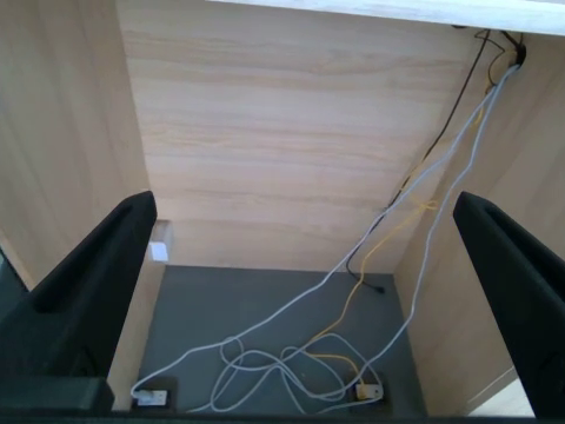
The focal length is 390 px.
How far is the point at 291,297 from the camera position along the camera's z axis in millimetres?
1196

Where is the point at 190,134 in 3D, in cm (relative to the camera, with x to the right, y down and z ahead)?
(-20.9, -17.3, 90.0)

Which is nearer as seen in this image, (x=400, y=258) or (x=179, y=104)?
(x=179, y=104)

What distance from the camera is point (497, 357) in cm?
78.6

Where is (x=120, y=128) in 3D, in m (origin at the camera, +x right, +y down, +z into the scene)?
(-0.314, -0.160, 0.770)

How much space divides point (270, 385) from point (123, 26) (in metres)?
0.90

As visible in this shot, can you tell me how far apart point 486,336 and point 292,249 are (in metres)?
0.56

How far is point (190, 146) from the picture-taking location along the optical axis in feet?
3.03

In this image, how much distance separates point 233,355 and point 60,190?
27.65 inches

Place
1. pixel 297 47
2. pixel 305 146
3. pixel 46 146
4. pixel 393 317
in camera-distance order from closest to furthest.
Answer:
pixel 46 146, pixel 297 47, pixel 305 146, pixel 393 317

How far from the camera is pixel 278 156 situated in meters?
0.95

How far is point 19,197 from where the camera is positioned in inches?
17.81

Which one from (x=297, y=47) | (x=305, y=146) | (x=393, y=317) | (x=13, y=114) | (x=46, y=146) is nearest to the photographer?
(x=13, y=114)

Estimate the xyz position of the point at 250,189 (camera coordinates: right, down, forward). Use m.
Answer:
(-0.082, -0.057, 1.019)

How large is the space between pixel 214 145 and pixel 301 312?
560mm

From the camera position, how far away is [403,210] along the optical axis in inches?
42.50

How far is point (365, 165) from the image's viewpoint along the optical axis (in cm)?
98.2

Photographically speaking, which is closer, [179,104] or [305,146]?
[179,104]

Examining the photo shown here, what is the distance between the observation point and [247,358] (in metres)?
1.07

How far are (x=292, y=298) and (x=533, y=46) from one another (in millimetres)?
849

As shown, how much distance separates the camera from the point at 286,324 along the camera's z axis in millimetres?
1143

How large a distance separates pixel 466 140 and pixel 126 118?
74.7 cm

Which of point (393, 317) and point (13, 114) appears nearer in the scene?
point (13, 114)
